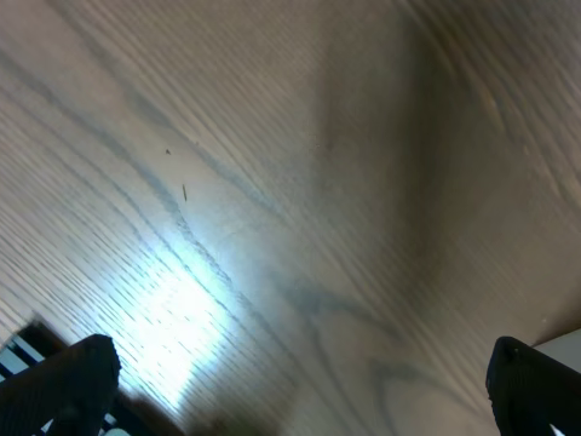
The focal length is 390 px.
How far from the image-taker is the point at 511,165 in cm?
32.4

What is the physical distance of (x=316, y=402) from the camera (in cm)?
33.9

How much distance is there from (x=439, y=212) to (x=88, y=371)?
0.969ft

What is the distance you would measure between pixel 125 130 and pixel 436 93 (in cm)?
25.0

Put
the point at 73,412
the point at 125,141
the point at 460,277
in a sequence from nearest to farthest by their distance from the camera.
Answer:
the point at 73,412
the point at 125,141
the point at 460,277

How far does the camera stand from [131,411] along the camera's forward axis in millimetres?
334

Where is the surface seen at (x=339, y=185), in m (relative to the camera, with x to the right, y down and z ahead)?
(0.040, -0.026, 0.320)

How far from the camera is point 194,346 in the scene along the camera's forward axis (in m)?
0.330

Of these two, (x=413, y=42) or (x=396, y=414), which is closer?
(x=413, y=42)

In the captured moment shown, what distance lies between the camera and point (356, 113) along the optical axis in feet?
1.033

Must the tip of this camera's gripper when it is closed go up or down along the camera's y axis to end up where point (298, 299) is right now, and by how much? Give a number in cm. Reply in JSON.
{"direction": "down", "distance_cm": 3.4}

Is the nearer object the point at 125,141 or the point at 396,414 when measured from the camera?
the point at 125,141

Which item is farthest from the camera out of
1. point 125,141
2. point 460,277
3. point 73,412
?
point 460,277

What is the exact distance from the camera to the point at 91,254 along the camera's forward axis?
31.9 cm

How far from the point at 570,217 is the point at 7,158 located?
1.524 feet

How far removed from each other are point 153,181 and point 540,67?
0.328m

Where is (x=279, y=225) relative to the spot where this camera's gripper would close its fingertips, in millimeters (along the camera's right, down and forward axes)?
(-10, -27, 227)

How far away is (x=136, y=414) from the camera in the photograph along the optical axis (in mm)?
334

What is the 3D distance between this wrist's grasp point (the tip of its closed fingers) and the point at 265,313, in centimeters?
23.9

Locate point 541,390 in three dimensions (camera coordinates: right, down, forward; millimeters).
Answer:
(48, 33, 73)

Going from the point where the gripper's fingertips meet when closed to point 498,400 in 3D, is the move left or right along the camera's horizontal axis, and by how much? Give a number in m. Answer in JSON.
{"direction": "right", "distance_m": 0.047}

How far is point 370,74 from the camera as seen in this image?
31.2 cm

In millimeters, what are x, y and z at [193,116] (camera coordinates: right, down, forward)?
(-77, -80, 310)

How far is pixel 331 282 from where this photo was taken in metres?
0.328

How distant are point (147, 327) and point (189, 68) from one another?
0.696 ft

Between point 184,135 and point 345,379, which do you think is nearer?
point 184,135

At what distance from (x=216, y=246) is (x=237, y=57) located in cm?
15.0
